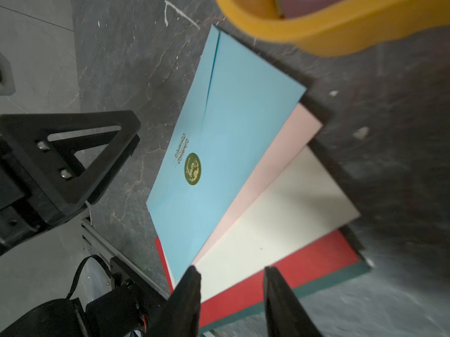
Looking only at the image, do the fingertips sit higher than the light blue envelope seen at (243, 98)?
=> No.
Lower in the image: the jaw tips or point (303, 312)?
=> Point (303, 312) is lower in the image.
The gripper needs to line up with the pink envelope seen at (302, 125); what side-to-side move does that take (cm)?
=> I'd say 4.2 centimetres to the right.
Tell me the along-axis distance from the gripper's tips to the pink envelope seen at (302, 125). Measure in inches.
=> It's 2.4 inches.
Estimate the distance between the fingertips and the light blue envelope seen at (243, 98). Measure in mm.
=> That's about 116 millimetres.
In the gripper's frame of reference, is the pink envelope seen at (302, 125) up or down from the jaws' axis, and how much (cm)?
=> The gripper should go 5.2 centimetres up.
